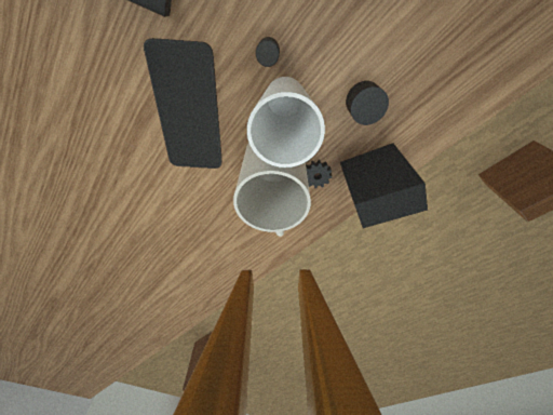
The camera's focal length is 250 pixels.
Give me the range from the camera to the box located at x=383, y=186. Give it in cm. 27.3 cm
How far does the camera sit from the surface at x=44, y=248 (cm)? 46.7 cm
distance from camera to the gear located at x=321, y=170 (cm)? 34.0 cm
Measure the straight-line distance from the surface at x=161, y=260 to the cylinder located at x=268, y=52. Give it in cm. 40.6 cm
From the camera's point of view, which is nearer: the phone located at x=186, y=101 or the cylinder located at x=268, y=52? The cylinder
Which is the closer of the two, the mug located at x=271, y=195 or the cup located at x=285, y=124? The cup
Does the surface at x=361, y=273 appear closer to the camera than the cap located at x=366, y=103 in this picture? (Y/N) N
